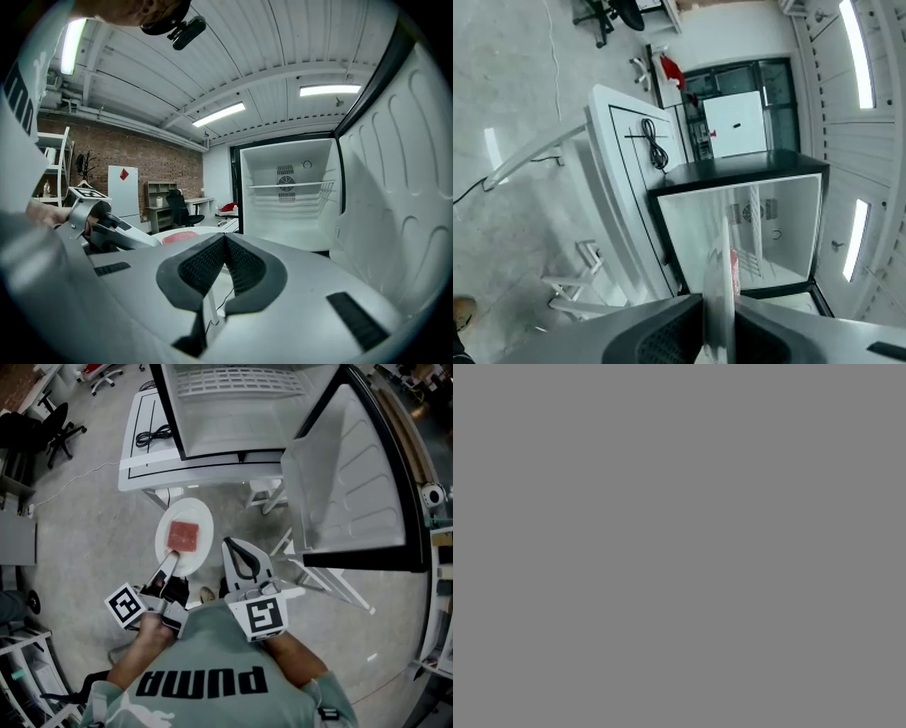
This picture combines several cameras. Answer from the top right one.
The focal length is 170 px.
How far is the open fridge at (745, 228) located from point (806, 114)? I need it in m.

3.2 meters.

What's the camera's distance to point (823, 79)? I need it in m.

2.1 meters.

Distance of the open fridge at (745, 228) from the lens? I need it in m.

0.6 meters.

Quick one: depth of point (793, 108)? I need it in m.

2.9 meters.

From the camera, how far is point (806, 114)? I need it in m.

2.6 meters.

How far is point (819, 96) to point (823, 79)? I need it in m.

0.3 meters.

Point (553, 206) is how far from the camera? I need it in m.

1.0 meters.

distance camera point (797, 167)
I need it in m.

0.3 meters.

